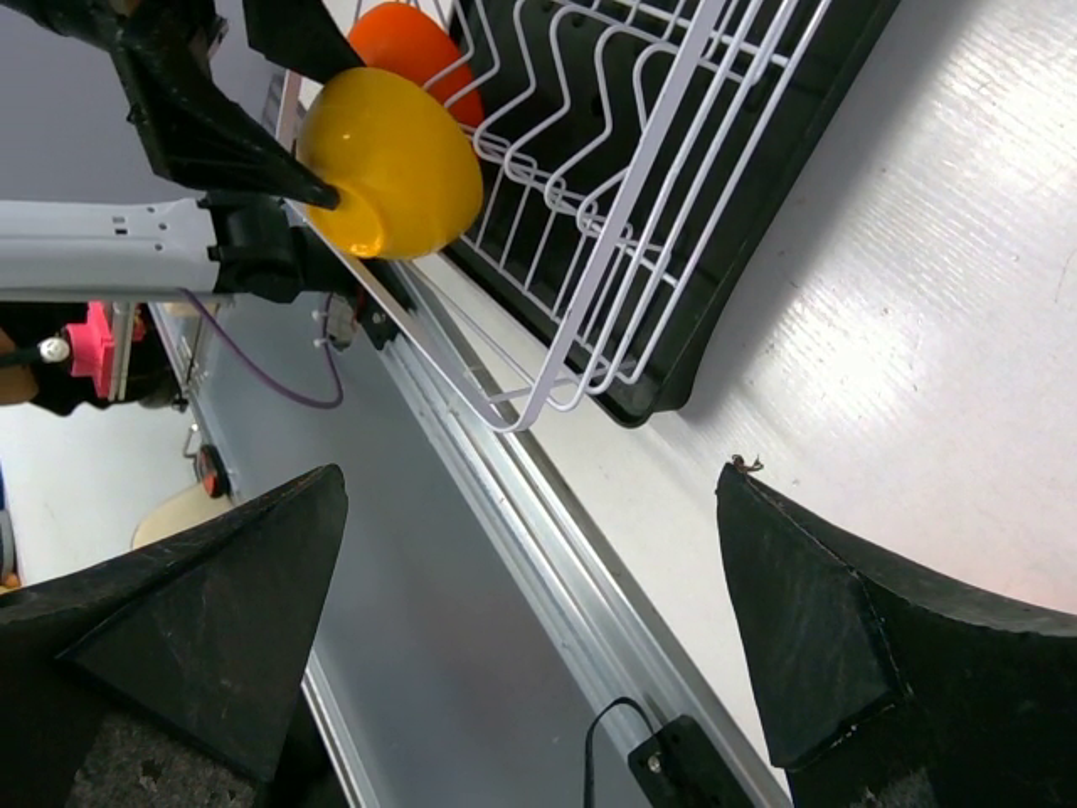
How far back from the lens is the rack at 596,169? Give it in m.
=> 0.371 m
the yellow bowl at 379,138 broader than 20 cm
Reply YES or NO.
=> NO
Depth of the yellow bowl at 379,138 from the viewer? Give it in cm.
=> 33.8 cm
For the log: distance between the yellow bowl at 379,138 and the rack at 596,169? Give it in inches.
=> 4.7 in
